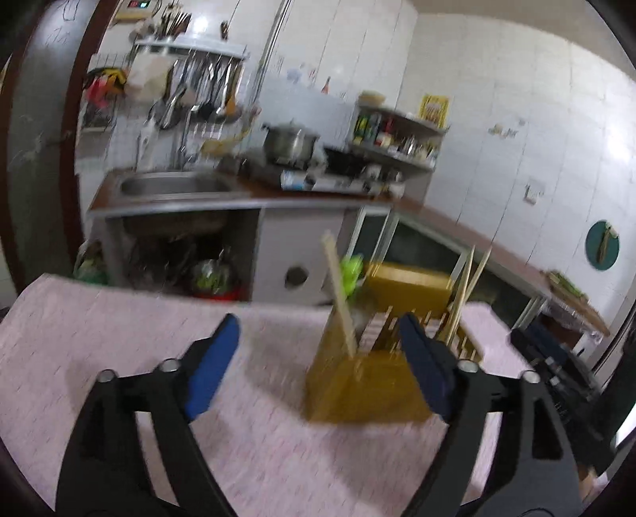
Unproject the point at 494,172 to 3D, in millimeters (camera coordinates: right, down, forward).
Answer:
(1285, -594, 1379)

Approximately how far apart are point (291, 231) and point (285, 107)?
0.80m

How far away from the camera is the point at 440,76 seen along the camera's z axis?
1.49 metres

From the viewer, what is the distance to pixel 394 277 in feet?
0.74

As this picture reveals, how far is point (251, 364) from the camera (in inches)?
10.58

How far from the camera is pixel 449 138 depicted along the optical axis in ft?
5.22

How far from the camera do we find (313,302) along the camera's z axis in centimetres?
149.7

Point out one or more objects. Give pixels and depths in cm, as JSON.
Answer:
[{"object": "green utensil", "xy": [352, 271], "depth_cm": 21.4}, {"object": "pink cloth", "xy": [119, 326], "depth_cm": 24.0}, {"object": "yellow utensil holder", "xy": [358, 382], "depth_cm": 18.0}, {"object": "sink", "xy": [171, 187], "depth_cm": 79.5}]

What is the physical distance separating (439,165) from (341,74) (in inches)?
40.17

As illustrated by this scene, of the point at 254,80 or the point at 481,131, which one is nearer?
the point at 254,80

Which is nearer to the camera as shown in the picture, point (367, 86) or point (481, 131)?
point (481, 131)

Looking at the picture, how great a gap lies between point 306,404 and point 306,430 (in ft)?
0.11

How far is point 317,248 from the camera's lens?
50.81 inches

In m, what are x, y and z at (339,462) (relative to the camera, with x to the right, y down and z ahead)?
(0.021, 0.208, 0.178)

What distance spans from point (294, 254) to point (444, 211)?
1.29 meters

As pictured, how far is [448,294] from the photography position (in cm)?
23.6

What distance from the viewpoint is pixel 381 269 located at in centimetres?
22.5

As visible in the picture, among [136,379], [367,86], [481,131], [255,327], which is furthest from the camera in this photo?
[367,86]
